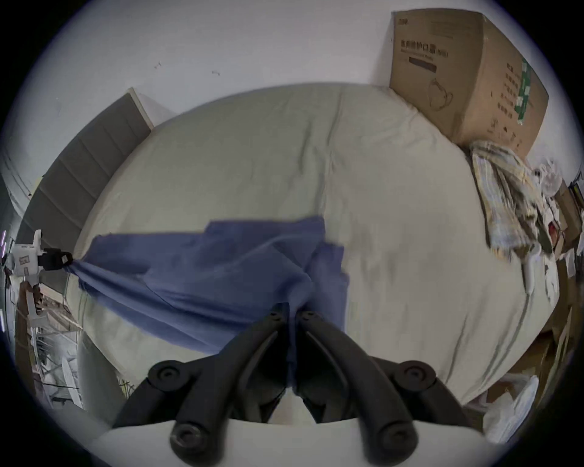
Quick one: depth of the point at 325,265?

~19.0 centimeters

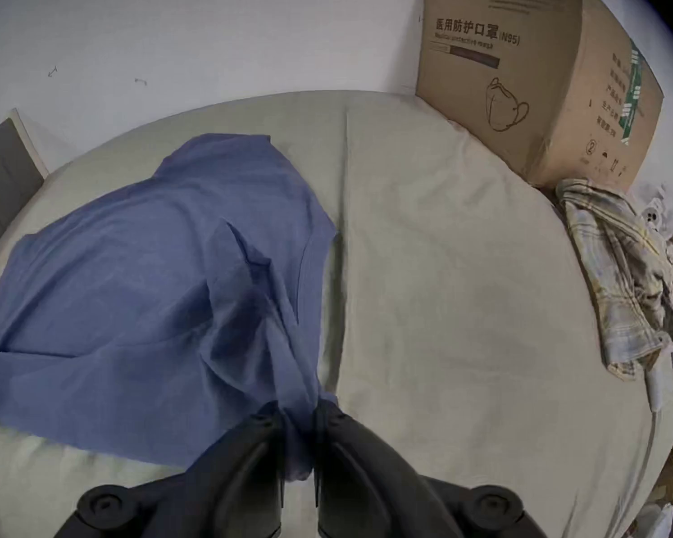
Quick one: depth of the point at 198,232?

~24.4 centimeters

